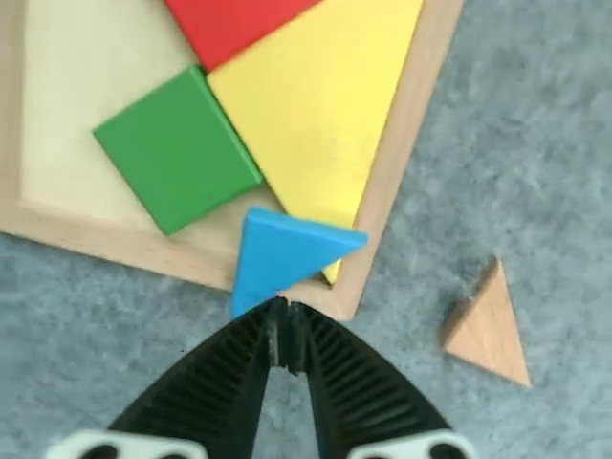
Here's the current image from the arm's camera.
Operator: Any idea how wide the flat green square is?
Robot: approx. 1.4 inches
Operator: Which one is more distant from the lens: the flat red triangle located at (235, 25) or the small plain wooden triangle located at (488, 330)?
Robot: the small plain wooden triangle
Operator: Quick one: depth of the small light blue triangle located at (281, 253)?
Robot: approx. 4.9 inches
